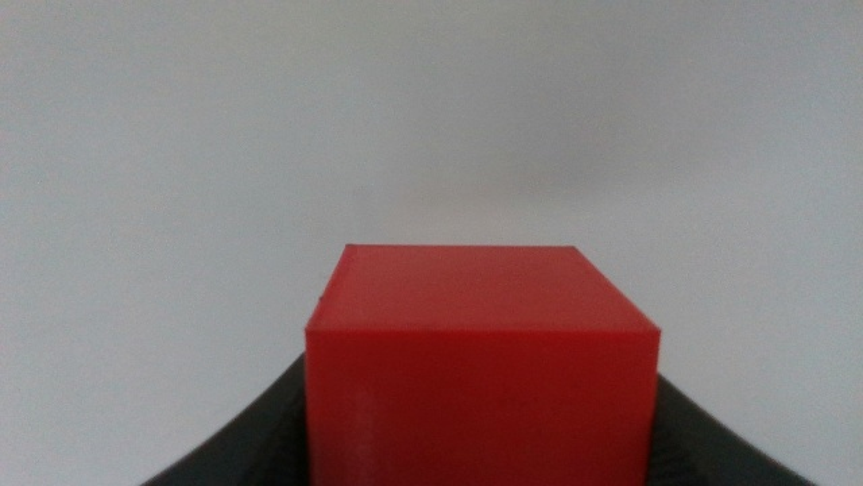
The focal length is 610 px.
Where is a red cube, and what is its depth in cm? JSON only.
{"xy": [482, 357], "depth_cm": 8.1}
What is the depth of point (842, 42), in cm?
15.6
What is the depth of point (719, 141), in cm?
16.3
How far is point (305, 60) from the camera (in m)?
0.158
